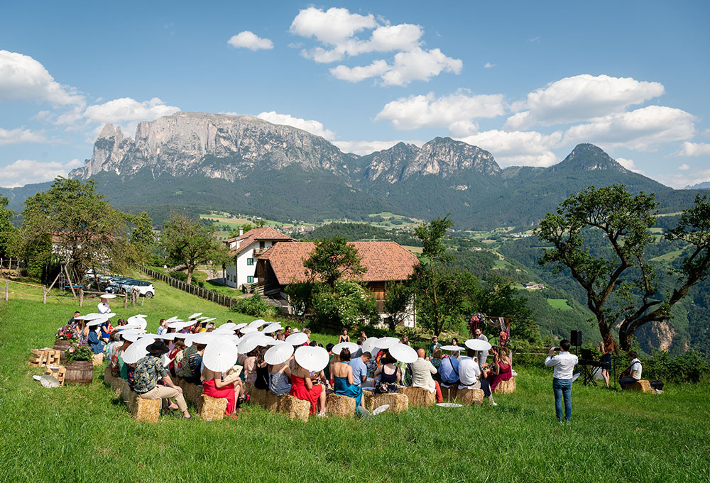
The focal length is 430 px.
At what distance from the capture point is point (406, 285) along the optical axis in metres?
28.3

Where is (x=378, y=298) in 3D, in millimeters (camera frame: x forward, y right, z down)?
(40031, 2233, 5398)

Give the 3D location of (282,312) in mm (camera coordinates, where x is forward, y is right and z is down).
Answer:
(31266, -5335, 5205)

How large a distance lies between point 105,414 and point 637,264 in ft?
78.0

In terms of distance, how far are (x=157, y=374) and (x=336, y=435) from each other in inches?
136

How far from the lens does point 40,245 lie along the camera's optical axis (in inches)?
1166

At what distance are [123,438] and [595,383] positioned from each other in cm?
1359

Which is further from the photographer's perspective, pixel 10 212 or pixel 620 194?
pixel 10 212

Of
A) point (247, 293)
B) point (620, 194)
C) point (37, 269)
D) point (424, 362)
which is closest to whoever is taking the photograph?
point (424, 362)

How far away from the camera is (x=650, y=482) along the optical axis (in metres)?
5.22

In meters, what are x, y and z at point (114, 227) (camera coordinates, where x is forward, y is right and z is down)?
(27.95, -15.75, -0.93)

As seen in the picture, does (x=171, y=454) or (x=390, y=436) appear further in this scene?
(x=390, y=436)

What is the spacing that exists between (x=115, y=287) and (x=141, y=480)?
31.8 m

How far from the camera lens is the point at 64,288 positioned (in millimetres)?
28359

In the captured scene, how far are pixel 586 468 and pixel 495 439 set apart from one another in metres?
1.33

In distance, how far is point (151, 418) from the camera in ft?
23.7

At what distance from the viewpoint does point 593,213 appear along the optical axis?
22484 mm

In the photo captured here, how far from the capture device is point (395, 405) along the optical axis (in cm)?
880

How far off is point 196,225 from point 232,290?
30.3ft

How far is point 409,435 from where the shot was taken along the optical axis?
6.82m

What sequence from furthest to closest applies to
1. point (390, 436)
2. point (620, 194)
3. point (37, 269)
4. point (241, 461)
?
point (37, 269) → point (620, 194) → point (390, 436) → point (241, 461)

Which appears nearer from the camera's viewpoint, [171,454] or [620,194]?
[171,454]

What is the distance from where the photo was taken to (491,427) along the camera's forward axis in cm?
723
